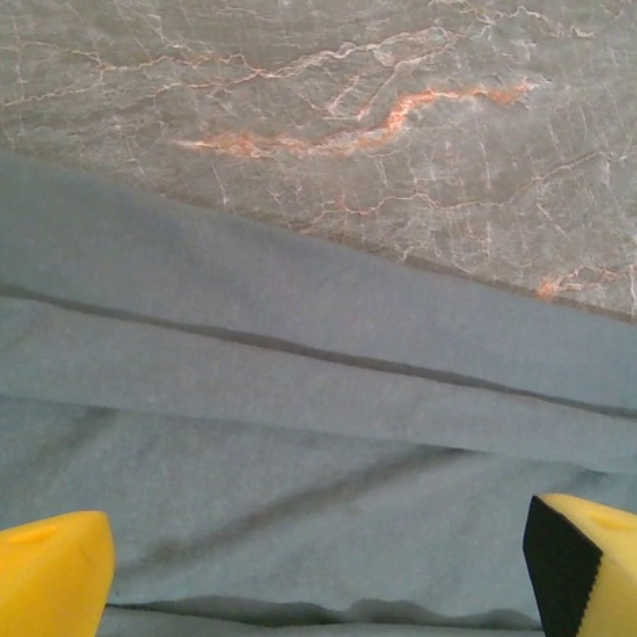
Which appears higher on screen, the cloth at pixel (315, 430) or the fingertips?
the cloth at pixel (315, 430)

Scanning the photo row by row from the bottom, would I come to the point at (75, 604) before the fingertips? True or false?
true

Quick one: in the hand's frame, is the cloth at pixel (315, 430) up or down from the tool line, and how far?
2.5 inches down

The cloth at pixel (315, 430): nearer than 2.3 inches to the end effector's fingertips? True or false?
false

